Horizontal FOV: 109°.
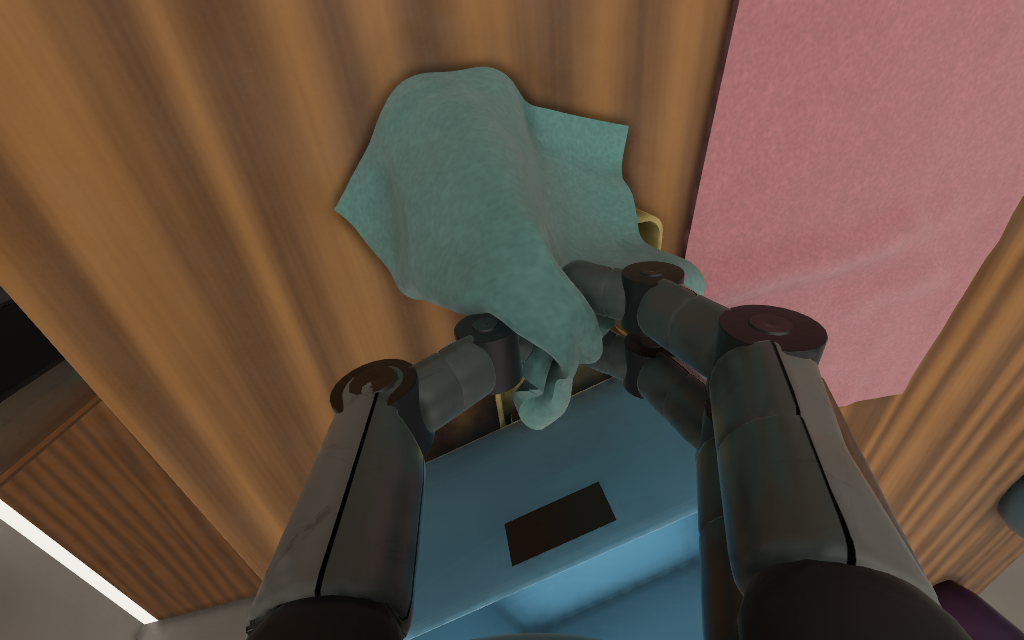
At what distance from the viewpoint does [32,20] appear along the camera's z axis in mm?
144

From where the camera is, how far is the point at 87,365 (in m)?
0.211

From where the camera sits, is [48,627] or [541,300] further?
[48,627]

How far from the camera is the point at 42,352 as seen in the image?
0.519 meters

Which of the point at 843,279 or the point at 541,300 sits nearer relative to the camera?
the point at 541,300

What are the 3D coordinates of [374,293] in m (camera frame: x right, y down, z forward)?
(-0.084, -0.016, 0.223)

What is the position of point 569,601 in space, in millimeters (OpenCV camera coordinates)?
(61, 301, 393)

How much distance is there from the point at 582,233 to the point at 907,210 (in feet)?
0.877

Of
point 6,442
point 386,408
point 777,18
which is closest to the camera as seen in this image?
point 386,408

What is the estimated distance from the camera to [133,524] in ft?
3.949

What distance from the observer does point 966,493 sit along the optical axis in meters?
0.540

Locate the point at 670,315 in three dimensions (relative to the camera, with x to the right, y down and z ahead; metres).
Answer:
(0.037, -0.001, 0.086)

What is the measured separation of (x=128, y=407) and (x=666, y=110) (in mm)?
367

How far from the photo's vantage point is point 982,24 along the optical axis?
0.699ft

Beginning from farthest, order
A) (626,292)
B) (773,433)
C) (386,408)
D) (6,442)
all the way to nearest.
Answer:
(6,442)
(626,292)
(386,408)
(773,433)

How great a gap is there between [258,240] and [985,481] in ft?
3.052

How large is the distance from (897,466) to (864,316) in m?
0.303

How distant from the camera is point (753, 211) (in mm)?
243

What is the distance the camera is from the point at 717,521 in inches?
2.56

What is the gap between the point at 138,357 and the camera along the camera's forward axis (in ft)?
0.704

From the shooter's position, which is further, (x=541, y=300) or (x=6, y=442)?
(x=6, y=442)

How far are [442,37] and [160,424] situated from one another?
28.6cm

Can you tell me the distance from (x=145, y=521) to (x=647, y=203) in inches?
69.93
